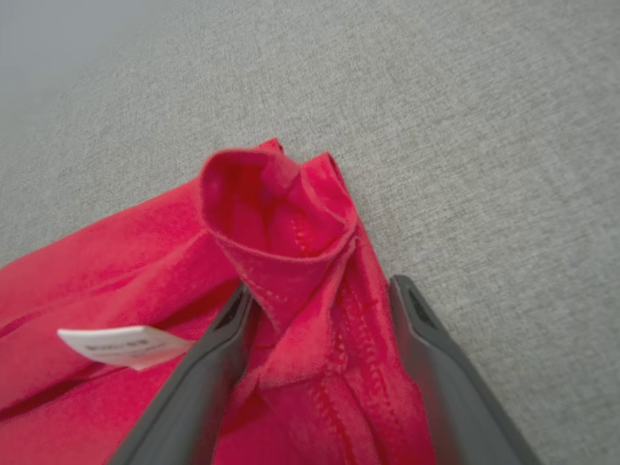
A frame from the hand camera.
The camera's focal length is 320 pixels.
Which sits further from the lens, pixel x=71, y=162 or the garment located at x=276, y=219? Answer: Pixel x=71, y=162.
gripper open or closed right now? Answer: open, fingers apart
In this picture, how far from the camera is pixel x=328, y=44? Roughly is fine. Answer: The camera is 15 centimeters from pixel x=328, y=44.
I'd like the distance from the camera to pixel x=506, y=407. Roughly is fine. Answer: I'd estimate 8 centimeters.
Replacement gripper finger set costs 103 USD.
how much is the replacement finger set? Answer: 103 USD
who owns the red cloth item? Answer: can't tell from the photo
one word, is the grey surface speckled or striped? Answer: speckled
